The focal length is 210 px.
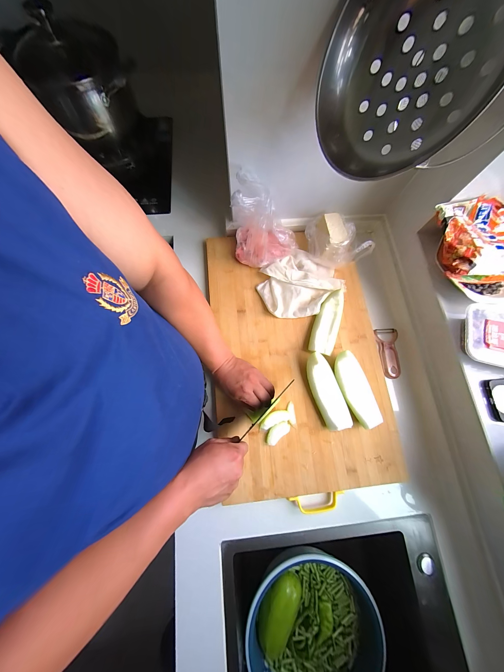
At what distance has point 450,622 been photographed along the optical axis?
42.2cm

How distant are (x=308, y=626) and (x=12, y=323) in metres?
0.875

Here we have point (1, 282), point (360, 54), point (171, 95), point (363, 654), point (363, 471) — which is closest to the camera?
point (1, 282)

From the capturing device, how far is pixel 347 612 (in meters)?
0.532

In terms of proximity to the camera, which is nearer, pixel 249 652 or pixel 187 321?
pixel 187 321

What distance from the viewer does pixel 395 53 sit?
0.933 ft

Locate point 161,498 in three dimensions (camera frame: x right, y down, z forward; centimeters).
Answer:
(-11.5, 20.6, 26.9)

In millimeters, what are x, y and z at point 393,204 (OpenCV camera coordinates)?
(374, -350, 563)

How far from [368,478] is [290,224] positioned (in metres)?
0.642

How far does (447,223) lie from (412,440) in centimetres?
51.7

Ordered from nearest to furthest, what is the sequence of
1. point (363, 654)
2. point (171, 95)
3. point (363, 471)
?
1. point (363, 471)
2. point (363, 654)
3. point (171, 95)

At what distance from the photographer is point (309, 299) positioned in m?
0.537

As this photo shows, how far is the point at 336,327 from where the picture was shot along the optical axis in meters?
0.503

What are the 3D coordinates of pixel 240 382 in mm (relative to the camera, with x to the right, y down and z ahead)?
(-22, 87, 402)

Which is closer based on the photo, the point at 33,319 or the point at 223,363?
the point at 33,319

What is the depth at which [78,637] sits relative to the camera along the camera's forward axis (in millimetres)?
198

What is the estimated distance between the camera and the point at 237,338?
1.713 ft

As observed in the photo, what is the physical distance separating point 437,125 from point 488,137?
0.474 ft

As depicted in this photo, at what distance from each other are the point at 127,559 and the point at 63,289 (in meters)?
0.289

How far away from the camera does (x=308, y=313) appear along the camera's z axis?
523 mm

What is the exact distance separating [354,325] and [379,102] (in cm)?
39.7

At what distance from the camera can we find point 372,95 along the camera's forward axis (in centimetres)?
31.3
